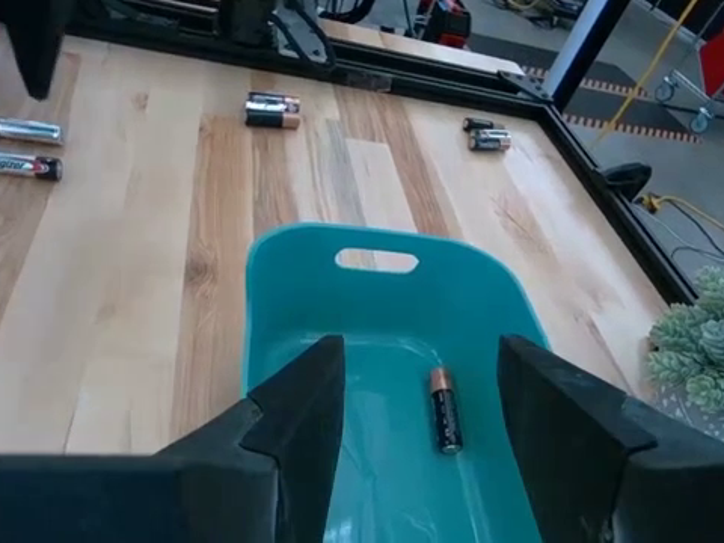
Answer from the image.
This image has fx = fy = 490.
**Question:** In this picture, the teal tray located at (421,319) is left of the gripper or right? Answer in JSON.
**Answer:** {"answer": "right"}

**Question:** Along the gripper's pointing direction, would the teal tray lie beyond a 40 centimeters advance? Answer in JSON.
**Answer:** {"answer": false}

